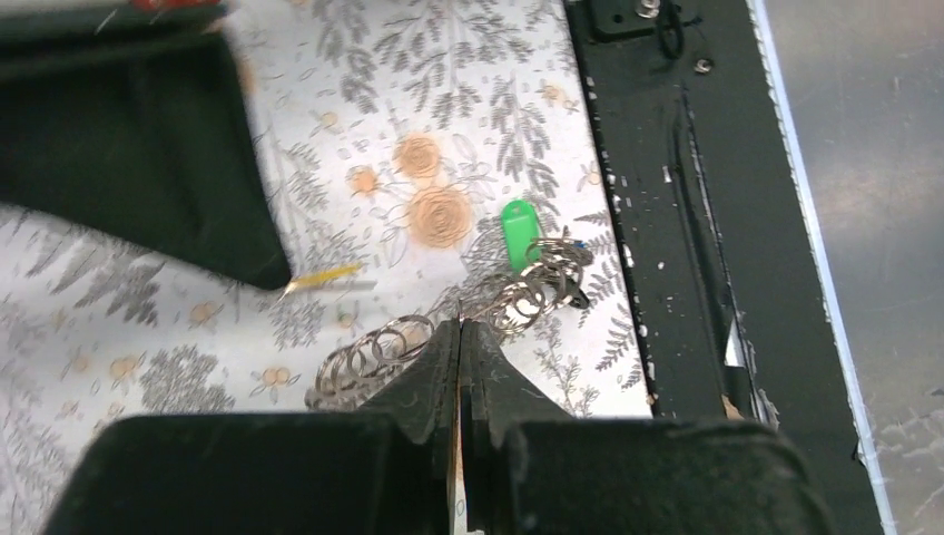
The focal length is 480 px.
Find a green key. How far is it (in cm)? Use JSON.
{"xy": [519, 216], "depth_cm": 30.4}
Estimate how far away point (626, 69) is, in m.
0.317
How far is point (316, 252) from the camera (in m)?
0.306
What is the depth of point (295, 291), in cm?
30.3
